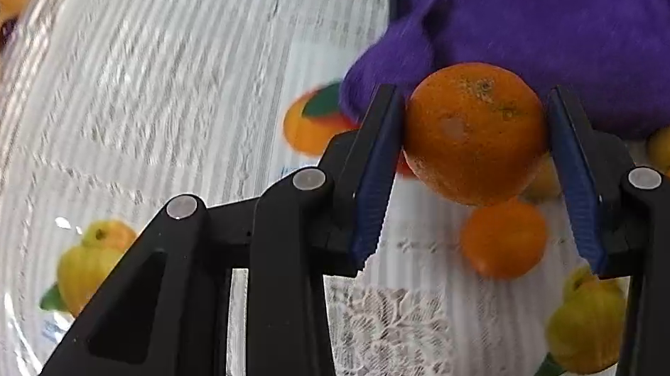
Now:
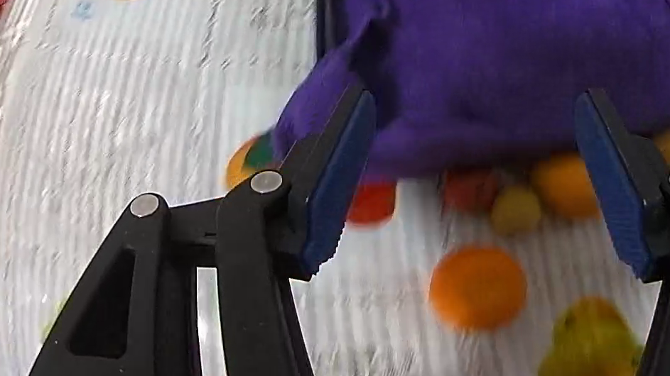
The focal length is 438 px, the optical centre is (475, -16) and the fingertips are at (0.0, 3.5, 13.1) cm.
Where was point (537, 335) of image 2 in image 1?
[550, 291]
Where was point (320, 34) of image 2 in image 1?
[388, 5]
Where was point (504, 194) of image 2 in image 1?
[537, 160]
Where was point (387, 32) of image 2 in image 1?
[445, 11]
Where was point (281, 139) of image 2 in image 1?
[347, 92]
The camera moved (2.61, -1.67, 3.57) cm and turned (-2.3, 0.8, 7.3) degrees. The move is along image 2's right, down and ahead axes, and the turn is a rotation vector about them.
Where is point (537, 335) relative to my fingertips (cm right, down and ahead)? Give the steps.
In image 1: (550, 291)
Lens distortion: too large to triangulate
Estimated depth ≈ 15.2 cm
Right of the camera ≈ 2.9 cm
Down from the camera ≈ 16.2 cm
From the fingertips = (right, down, depth) − fingertips = (2.9, 16.2, 15.2) − (0.0, 3.5, 13.1) = (2.9, 12.7, 2.1) cm
Between the fingers? no
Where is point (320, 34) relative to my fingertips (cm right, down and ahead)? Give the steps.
In image 1: (388, 5)
Lens distortion: too large to triangulate
Estimated depth ≈ 19.4 cm
Right of the camera ≈ -7.2 cm
Down from the camera ≈ 2.3 cm
From the fingertips = (right, down, depth) − fingertips = (-7.2, 2.3, 19.4) − (0.0, 3.5, 13.1) = (-7.2, -1.2, 6.3) cm
Between the fingers? no
